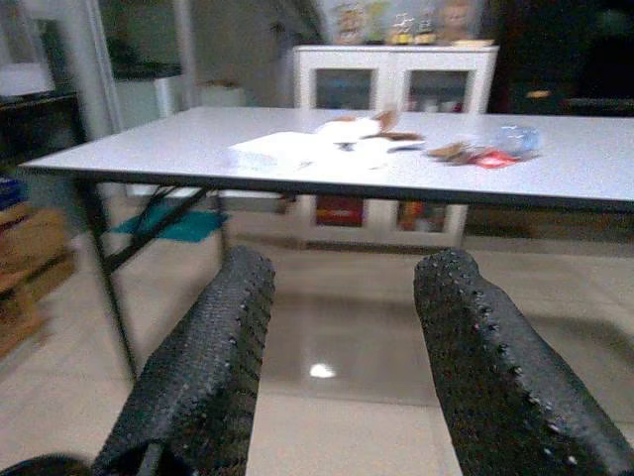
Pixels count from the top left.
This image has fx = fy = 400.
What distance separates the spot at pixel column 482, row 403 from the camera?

0.067 meters.

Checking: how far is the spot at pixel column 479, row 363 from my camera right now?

0.068 meters.

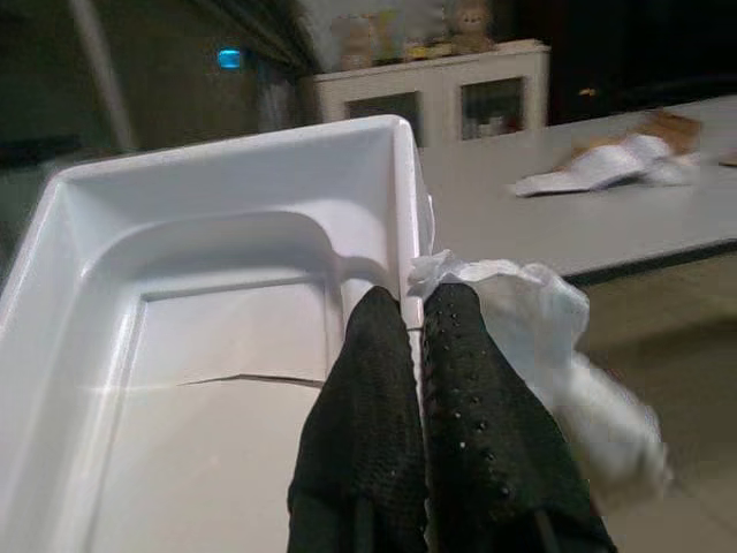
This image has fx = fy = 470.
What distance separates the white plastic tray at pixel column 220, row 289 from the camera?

0.133 meters.

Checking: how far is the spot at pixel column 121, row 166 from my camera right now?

0.121 meters.

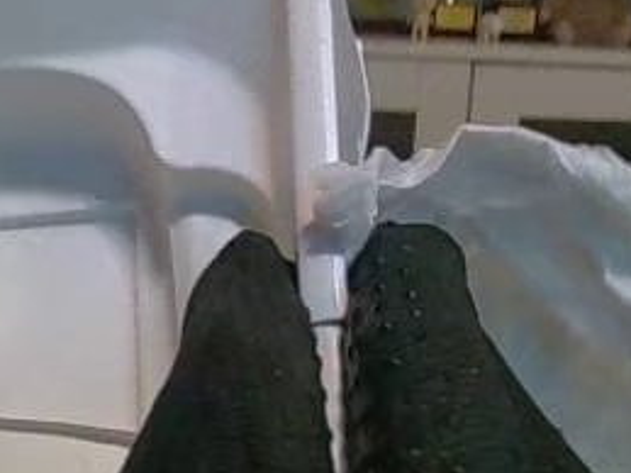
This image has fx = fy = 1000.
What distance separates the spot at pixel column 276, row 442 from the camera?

0.065 meters.

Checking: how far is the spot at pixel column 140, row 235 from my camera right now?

0.130 meters.

